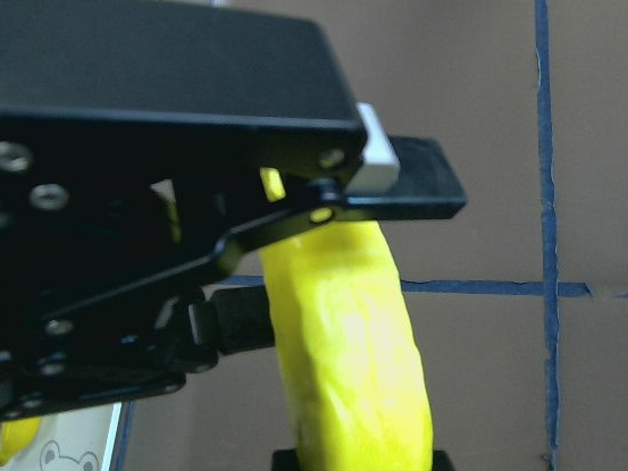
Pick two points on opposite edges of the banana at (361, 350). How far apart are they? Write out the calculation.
Physical span ≈ 3.5 cm
Edges: (281, 366), (412, 341)
Apparent span = √((412 − 281)² + (366 − 341)²) = 133 px
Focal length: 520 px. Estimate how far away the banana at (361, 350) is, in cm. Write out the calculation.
Depth = focal length × physical span / apparent span = 520 × 3.5 / 133 = 13.7 cm
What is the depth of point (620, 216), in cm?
36.0
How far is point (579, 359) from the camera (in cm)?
34.6
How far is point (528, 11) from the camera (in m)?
0.444
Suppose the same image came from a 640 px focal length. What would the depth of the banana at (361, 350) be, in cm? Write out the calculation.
Depth = focal length × physical span / apparent span = 640 × 3.5 / 133 = 16.8 cm
